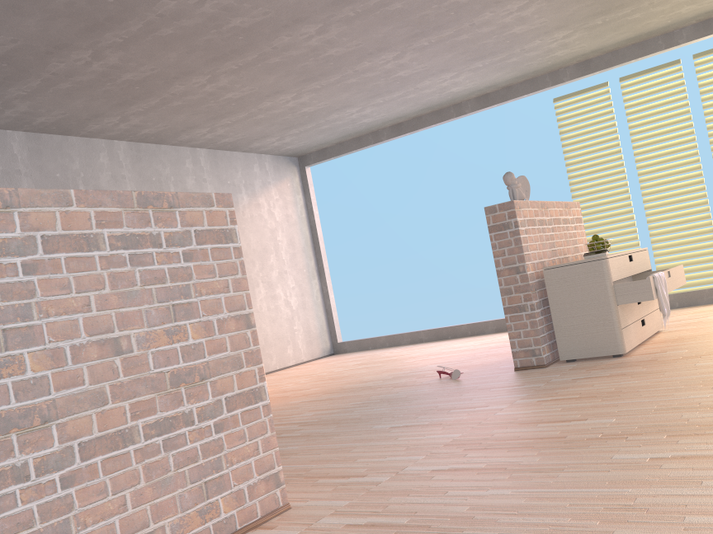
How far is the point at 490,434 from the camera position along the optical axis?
294 centimetres

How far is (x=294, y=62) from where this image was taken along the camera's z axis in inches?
218

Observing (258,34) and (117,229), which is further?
(258,34)

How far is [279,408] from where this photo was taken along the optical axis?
4904 millimetres

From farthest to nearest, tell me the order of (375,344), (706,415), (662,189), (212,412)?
(375,344), (662,189), (706,415), (212,412)

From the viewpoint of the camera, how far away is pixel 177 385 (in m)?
2.08

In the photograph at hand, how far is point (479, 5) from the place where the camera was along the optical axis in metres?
5.12

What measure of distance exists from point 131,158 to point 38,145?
961 mm

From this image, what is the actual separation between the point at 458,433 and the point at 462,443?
0.70 feet

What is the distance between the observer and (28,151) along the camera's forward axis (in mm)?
5950

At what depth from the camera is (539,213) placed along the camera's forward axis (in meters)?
4.92

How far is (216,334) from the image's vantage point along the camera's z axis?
88.4 inches

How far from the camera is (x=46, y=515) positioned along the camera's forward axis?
1681mm

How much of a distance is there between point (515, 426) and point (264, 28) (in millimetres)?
3096

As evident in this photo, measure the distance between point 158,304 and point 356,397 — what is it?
283 cm

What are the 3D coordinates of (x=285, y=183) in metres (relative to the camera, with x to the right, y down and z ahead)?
(-0.85, -1.00, 8.73)

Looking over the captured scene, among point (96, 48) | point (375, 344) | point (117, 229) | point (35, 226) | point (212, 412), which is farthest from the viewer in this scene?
point (375, 344)

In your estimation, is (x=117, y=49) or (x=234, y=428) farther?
(x=117, y=49)

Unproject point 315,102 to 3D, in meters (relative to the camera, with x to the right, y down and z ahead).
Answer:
(-0.38, -1.51, 6.75)

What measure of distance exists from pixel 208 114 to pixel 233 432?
4.73 m

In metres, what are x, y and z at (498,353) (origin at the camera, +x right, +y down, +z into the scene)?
(1.11, 0.69, 5.76)

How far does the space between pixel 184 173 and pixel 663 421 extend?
5.72 meters
